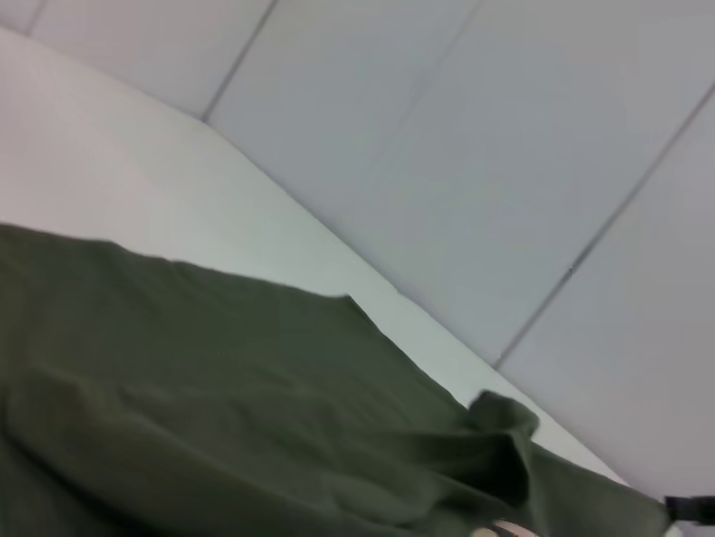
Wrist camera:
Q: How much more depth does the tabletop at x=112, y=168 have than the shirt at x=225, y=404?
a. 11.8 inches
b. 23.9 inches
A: a. 11.8 inches
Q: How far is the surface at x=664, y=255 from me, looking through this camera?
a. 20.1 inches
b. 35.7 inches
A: b. 35.7 inches
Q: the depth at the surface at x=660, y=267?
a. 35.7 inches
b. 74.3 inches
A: a. 35.7 inches
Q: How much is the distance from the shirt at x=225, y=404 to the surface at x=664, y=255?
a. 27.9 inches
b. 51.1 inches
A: a. 27.9 inches
